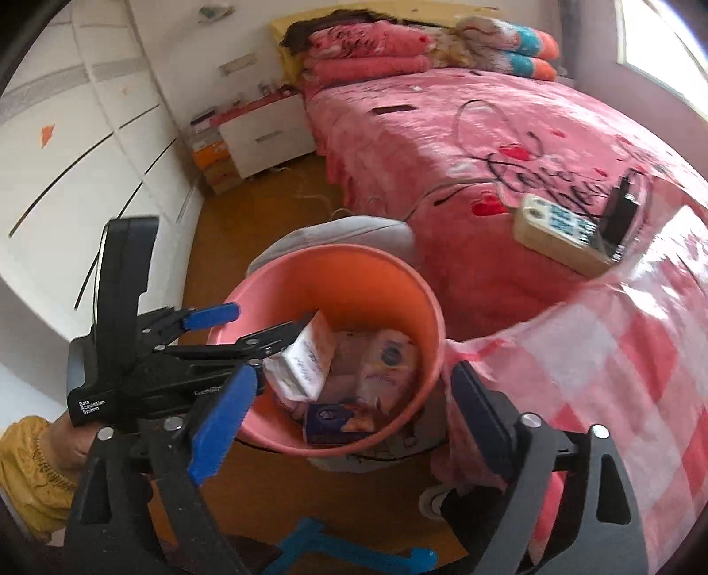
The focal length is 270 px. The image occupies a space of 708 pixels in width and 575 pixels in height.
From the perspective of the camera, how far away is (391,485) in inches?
21.15

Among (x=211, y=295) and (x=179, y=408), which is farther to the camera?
(x=211, y=295)

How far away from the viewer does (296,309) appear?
12.77 inches

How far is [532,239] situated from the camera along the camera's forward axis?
0.843 feet

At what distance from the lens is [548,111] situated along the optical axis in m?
0.599

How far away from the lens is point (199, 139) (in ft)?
4.184

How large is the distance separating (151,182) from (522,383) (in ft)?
5.044

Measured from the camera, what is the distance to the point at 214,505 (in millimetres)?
540

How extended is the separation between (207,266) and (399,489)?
116.5cm

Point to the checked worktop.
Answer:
(620, 354)

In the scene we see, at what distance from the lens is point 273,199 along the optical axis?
4.361 ft

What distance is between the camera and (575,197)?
32.4 centimetres

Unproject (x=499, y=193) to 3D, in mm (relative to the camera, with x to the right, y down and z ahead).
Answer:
(207, -144, 338)

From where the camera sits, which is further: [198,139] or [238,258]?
[198,139]

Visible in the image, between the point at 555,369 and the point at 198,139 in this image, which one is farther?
the point at 198,139

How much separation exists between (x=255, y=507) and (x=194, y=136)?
6.052 feet

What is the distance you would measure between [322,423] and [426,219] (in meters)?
0.327

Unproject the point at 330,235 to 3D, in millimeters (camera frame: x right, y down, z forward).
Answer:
(-35, -77, 362)

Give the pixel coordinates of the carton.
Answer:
[305, 358]

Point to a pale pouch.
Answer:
(390, 367)
